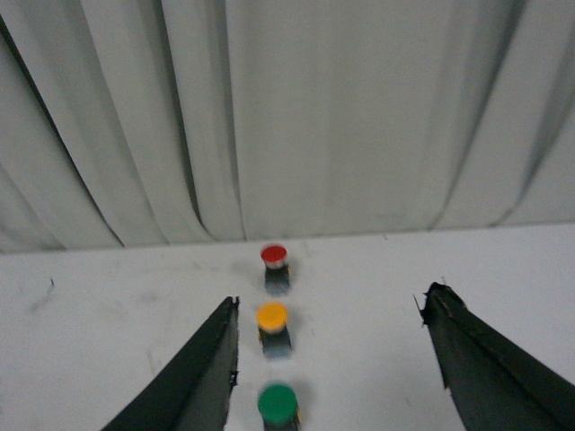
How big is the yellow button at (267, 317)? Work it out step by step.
True size ≈ 3.6 cm
Edge pixels: (256, 317), (287, 317)
Apparent size = 287 − 256 = 31 px
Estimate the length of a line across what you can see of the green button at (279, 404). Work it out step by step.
True size ≈ 3.7 cm
Edge pixels: (258, 404), (296, 404)
Apparent size = 296 − 258 = 38 px
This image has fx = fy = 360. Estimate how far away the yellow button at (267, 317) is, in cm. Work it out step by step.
Distance from the camera = focal length × true size / apparent size = 360 × 3.6 / 31 = 41.8 cm
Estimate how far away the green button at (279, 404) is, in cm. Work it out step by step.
Distance from the camera = focal length × true size / apparent size = 360 × 3.7 / 38 = 35.1 cm
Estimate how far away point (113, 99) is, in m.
0.449
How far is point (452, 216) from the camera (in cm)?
60.5
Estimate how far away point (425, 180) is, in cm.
55.0
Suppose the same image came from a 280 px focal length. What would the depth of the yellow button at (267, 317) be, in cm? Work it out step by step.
Distance from the camera = focal length × true size / apparent size = 280 × 3.6 / 31 = 32.5 cm
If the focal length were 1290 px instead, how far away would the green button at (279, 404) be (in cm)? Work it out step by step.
Distance from the camera = focal length × true size / apparent size = 1290 × 3.7 / 38 = 125.6 cm
